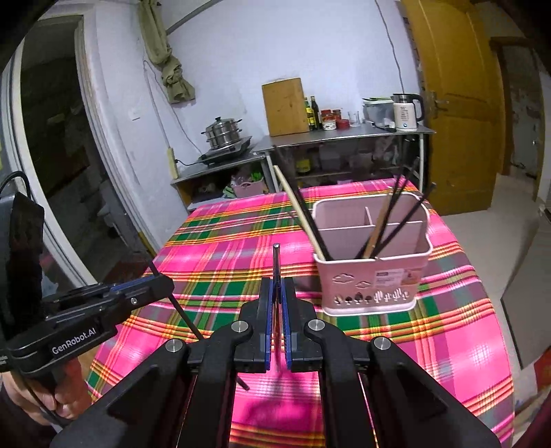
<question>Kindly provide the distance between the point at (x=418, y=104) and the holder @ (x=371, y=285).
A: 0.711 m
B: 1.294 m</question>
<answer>B</answer>
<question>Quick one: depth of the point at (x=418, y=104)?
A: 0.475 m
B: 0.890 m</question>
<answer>B</answer>
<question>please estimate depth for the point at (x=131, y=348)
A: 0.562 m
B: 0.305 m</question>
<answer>B</answer>
